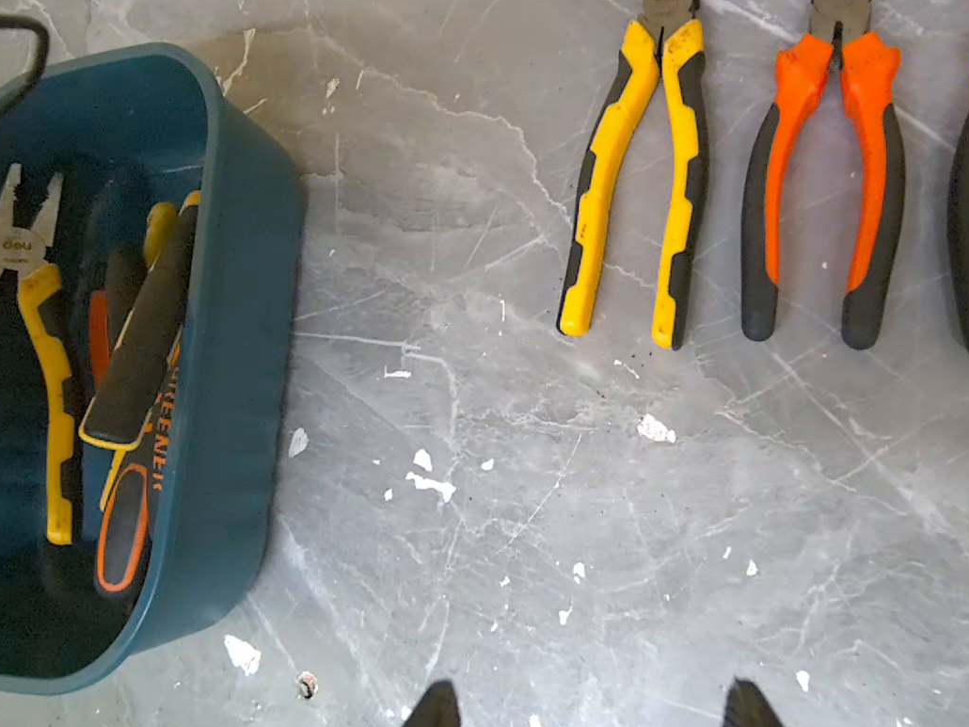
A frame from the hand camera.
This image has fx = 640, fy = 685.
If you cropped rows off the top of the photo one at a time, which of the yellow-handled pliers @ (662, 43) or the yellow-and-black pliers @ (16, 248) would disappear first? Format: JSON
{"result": "the yellow-handled pliers"}

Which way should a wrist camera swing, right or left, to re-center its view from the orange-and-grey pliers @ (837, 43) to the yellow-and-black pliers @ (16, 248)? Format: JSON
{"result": "left"}

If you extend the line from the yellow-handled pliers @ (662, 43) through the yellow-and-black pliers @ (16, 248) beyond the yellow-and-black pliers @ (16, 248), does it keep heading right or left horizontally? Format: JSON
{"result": "left"}

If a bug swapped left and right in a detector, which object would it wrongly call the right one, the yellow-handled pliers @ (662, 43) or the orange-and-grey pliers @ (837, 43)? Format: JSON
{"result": "the yellow-handled pliers"}

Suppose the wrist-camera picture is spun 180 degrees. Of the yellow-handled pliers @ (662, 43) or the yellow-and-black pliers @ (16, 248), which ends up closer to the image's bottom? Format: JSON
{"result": "the yellow-handled pliers"}

